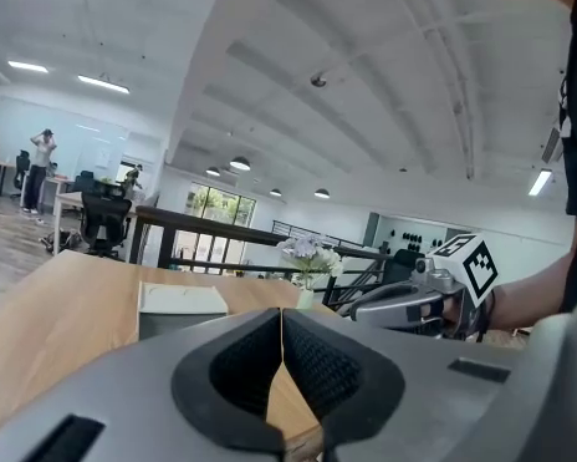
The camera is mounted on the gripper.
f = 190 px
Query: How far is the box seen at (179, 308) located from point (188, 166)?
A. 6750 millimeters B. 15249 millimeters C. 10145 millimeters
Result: A
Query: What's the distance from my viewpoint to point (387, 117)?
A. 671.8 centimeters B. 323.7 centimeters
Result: B
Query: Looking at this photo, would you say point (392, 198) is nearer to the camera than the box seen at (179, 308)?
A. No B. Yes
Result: A
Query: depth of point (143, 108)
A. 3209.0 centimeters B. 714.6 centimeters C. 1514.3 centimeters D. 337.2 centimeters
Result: D
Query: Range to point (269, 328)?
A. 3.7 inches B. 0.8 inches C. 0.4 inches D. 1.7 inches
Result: A
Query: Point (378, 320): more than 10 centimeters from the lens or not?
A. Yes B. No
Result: A
